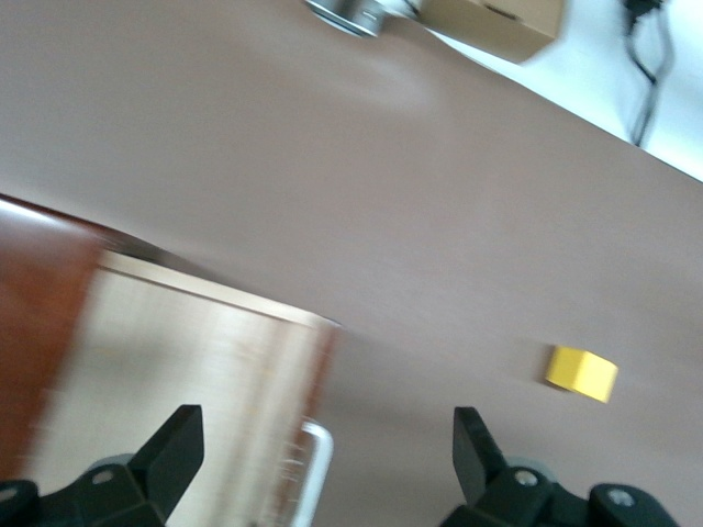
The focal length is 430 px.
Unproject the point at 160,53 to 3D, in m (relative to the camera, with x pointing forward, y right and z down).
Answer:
(0.426, -0.196, -0.217)

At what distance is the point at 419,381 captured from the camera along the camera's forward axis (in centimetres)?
50.3

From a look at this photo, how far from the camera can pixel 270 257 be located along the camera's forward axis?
1.493ft

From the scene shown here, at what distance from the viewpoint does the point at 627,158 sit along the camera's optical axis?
1.974ft

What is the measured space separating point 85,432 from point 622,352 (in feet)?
2.096

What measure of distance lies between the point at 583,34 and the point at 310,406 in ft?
2.027

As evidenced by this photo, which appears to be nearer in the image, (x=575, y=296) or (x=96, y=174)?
(x=96, y=174)

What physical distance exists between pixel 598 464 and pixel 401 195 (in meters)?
0.457

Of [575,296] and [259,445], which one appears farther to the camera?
[575,296]

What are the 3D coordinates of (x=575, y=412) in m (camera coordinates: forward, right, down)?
(0.568, 0.296, 0.194)

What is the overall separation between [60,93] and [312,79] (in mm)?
246

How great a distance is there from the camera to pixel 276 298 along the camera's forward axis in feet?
1.497

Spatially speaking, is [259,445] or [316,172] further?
[316,172]

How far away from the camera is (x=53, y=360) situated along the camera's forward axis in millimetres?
215

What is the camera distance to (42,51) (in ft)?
1.303

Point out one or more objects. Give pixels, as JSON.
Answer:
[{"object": "handle", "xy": [312, 473]}]

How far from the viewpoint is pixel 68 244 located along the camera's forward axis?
0.714ft

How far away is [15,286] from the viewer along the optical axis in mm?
211
